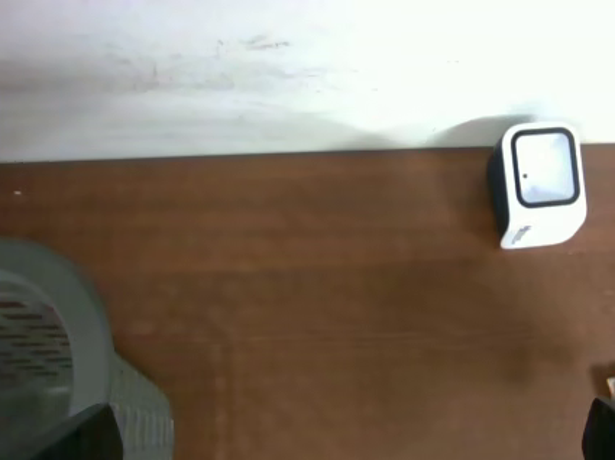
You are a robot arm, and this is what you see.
1. Along the gripper's forward direction, how far do the fingertips have left to the grey basket at (5,360) in inches? Just the number.
9.7
2. Horizontally speaking, is the grey basket at (5,360) right of the tool tip?
No
